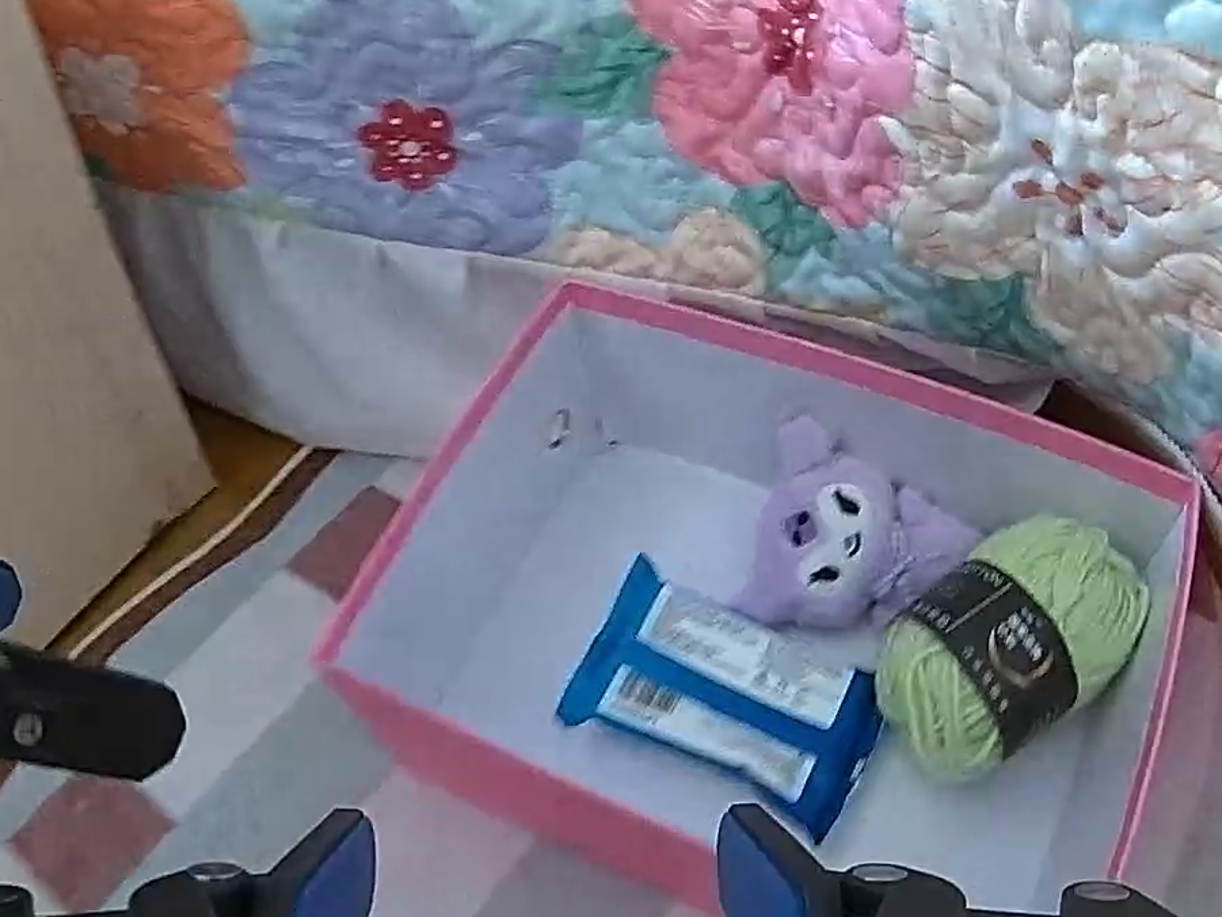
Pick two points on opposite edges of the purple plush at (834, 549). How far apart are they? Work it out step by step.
Real size ≈ 7.6 cm
Edges: (785, 621), (885, 475)
Apparent size = sqrt((885 - 785)^2 + (621 - 475)^2) = 177 px
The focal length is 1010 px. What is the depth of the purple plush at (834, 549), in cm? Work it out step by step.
Distance = focal length * real size / apparent size = 1010 * 7.6 / 177 = 43.4 cm
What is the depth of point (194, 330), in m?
0.54
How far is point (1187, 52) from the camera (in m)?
0.20
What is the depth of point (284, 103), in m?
0.42
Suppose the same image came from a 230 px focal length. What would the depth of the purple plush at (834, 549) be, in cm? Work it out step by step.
Distance = focal length * real size / apparent size = 230 * 7.6 / 177 = 9.9 cm
